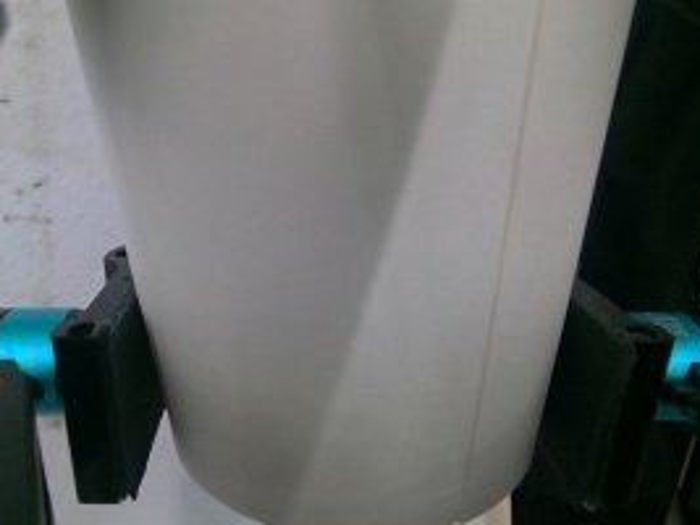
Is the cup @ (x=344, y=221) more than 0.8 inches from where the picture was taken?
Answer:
Yes
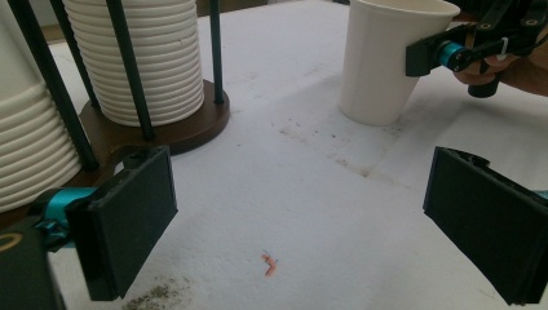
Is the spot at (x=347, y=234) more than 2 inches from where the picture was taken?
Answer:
Yes
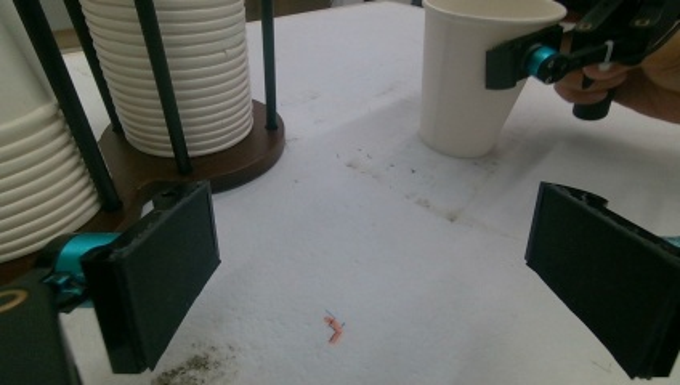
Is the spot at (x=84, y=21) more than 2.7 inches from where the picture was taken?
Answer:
Yes
